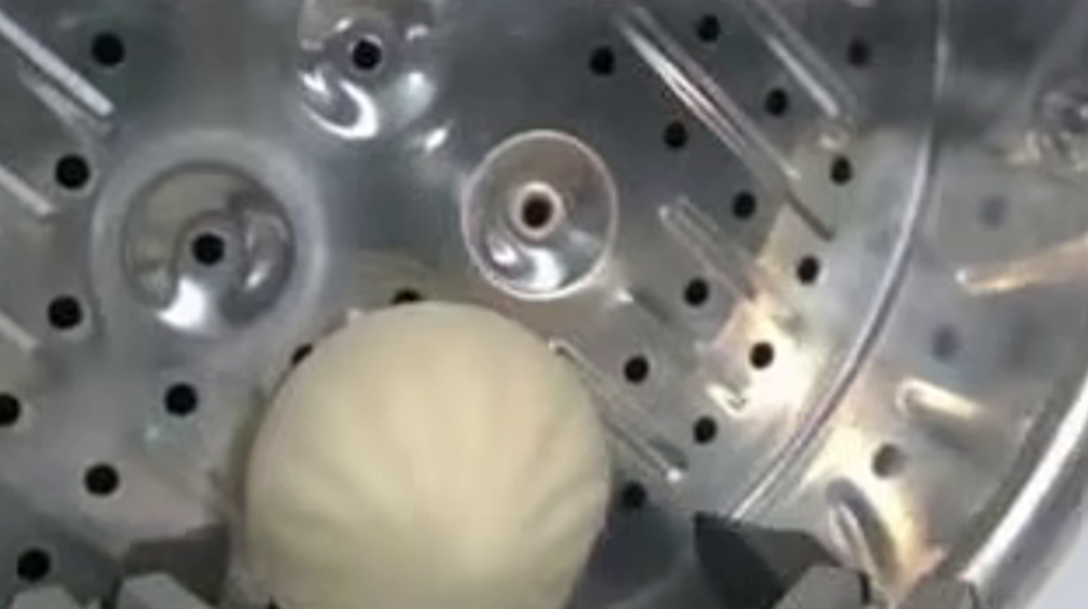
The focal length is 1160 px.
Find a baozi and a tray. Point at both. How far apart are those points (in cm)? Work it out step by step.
Baozi: pixel (428, 474), depth ≈ 23.7 cm
Tray: pixel (344, 36), depth ≈ 23.5 cm
Offset in the image plane ≈ 9.1 cm
Depth offset = 23.7 - 23.5 = 0.2 cm
Straight-line distance = sqrt(offset in the image plane^2 + depth offset^2) = sqrt(9.1^2 + 0.2^2) = 9.1 cm
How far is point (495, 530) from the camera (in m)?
0.236
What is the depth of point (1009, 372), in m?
0.242
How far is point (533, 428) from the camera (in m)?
0.241
